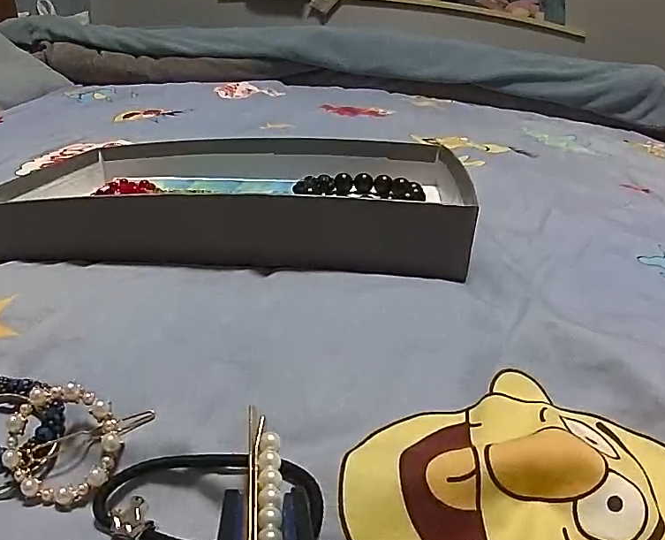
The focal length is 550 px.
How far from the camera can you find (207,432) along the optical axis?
0.517ft

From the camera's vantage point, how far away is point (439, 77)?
48.37 inches

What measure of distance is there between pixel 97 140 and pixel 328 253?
50.5cm

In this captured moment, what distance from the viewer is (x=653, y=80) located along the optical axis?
1.126m

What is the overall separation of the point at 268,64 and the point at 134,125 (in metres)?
0.624

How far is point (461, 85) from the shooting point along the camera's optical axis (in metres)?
1.220

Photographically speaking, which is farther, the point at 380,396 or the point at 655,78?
the point at 655,78

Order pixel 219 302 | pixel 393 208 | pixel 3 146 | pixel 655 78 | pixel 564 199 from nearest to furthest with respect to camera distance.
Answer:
1. pixel 219 302
2. pixel 393 208
3. pixel 564 199
4. pixel 3 146
5. pixel 655 78

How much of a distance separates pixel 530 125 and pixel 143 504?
0.955 metres

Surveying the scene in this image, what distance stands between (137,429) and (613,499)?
5.77 inches

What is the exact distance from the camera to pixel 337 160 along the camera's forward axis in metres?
0.428

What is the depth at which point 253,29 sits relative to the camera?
1302 millimetres

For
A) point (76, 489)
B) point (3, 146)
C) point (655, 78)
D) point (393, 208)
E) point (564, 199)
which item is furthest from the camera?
point (655, 78)

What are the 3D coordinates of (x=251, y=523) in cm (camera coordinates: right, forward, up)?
(-1.7, 10.5, -5.3)

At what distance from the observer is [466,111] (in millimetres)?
1036

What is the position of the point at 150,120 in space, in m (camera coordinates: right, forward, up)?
(-0.267, 0.777, 0.236)

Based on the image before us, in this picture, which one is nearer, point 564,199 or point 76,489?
point 76,489

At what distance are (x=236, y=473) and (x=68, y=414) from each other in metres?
0.066

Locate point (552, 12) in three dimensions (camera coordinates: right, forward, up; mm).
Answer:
(1021, 2155, 1209)

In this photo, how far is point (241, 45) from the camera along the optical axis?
1.269 meters

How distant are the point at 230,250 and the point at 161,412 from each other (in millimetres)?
111

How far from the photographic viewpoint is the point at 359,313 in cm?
21.5
